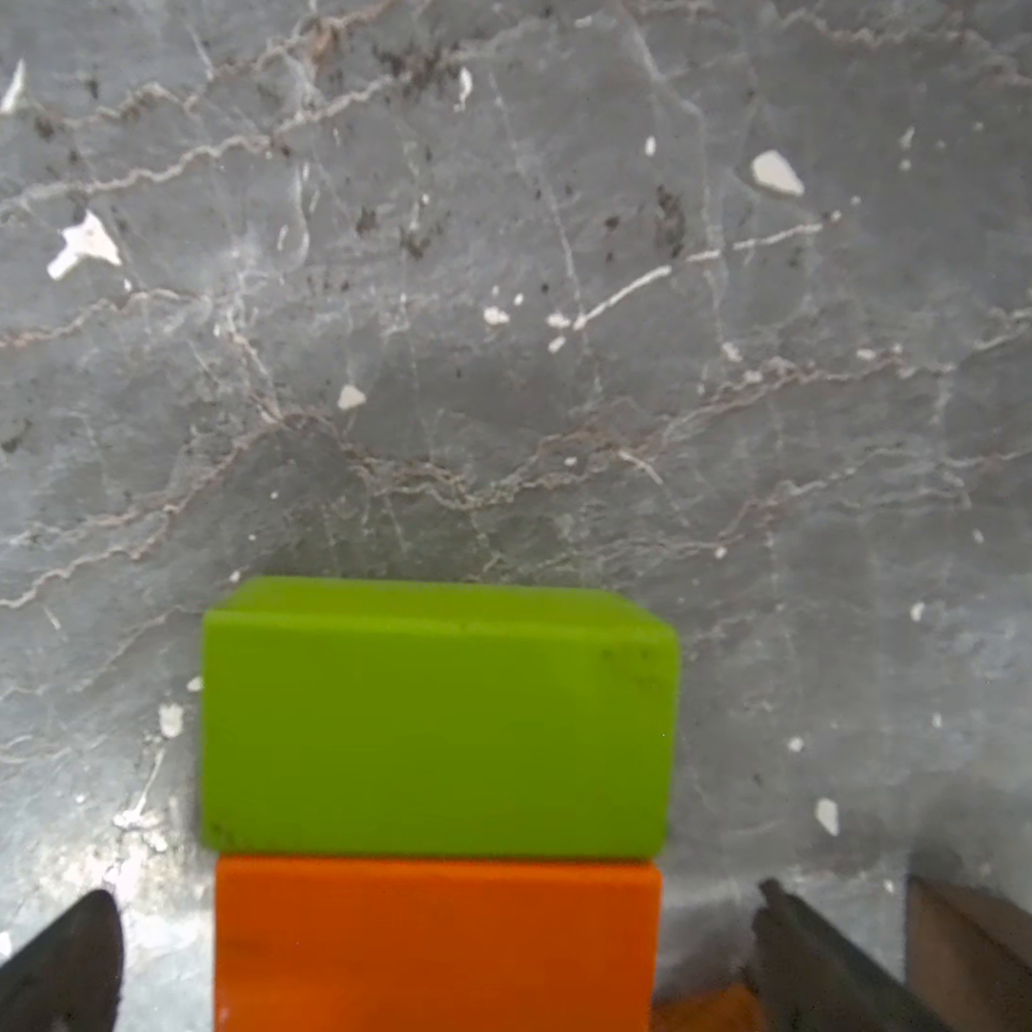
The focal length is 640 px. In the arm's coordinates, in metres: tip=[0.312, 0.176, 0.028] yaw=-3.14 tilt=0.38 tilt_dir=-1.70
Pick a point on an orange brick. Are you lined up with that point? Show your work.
Orange brick: pixel (435, 962)
Where the gripper would land: (455, 921)
Gap right in the picture ~ -0.003 m
Gap up in the picture ~ 0.002 m
Picture right, in the arm's axes = (cos(yaw), sin(yaw)) = (cos(-3.14), sin(-3.14)) = (-1.000, -0.002)
Picture up, in the arm's axes = (-sin(yaw), cos(yaw)) = (0.002, -1.000)
Move = gap right * picture right + gap up * picture up = -0.003 * (-1.000, -0.002) + 0.002 * (0.002, -1.000) = (0.003, -0.002) m
Target = tip + move = (0.312, 0.176) + (0.003, -0.002) = (0.315, 0.174) m
Distance to move = sqrt(0.003**2 + (-0.002)**2) = 0.004 m
Lined up (within 0.02 m)? 0.004 < 0.02, so yes
